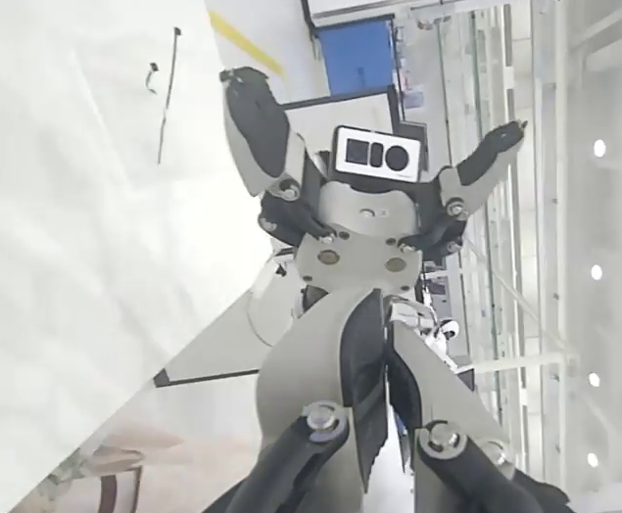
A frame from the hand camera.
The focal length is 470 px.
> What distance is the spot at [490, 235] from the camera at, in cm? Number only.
505.6
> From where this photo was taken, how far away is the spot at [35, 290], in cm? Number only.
25.1
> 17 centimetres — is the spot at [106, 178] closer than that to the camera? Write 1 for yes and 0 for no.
0
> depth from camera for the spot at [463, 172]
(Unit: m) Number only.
0.225
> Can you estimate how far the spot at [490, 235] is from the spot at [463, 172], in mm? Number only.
5253
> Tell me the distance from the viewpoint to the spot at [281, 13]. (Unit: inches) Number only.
142.7
